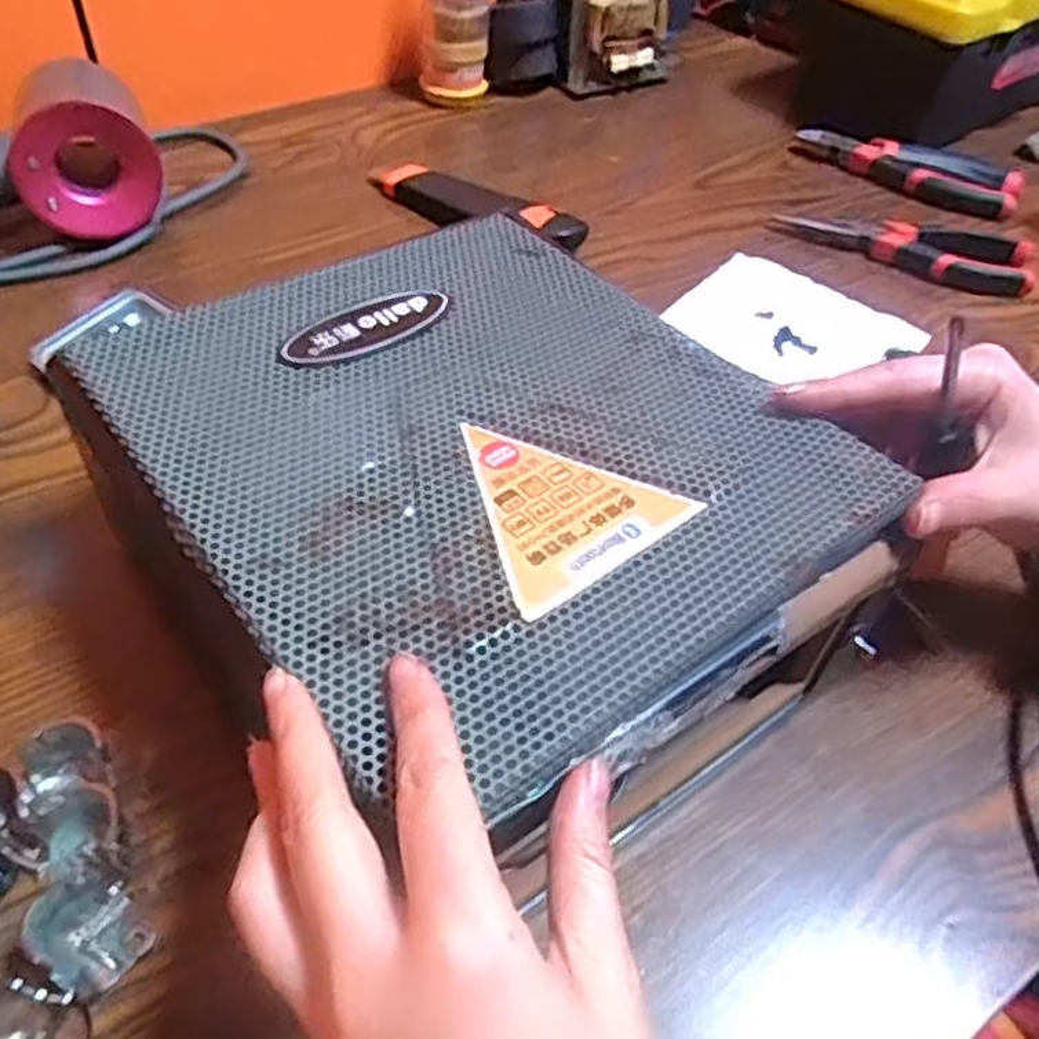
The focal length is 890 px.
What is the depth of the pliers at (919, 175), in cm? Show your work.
Opposite edges: (790, 143), (1018, 201)
Actual size parallel to the image plane ≈ 17.0 cm
Apparent size = √((1018 − 790)² + (201 − 143)²) = 235 px
Depth = focal length × actual size / apparent size = 890 × 17.0 / 235 = 64.4 cm
